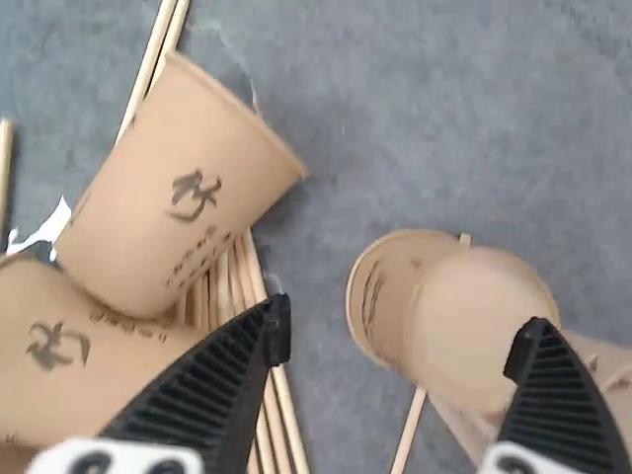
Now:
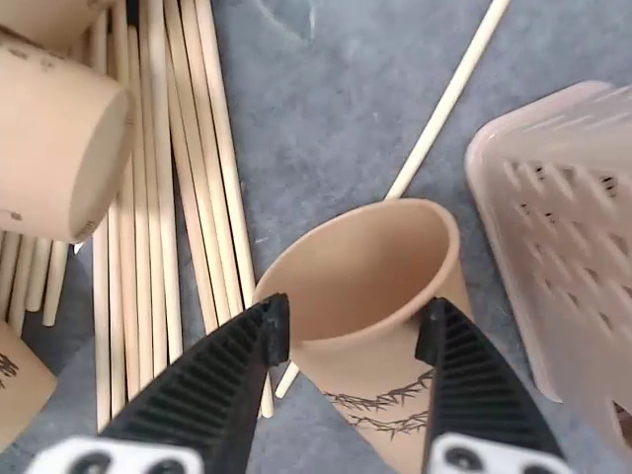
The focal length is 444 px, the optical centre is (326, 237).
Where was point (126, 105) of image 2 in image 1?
hidden
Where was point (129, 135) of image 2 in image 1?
hidden
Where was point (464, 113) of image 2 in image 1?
hidden
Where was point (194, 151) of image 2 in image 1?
hidden
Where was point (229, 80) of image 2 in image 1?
hidden
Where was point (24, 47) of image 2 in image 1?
[146, 323]
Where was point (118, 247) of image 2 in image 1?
hidden
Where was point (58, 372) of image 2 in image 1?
out of view
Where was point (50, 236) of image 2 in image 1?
hidden
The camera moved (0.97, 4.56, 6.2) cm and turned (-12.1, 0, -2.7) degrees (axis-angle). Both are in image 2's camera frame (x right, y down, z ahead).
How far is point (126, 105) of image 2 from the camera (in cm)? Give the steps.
In image 1: hidden, so can't triangulate
Depth by eye ≈ 14.0 cm
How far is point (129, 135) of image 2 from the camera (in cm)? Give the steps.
In image 1: hidden, so can't triangulate
Depth by eye ≈ 15.9 cm
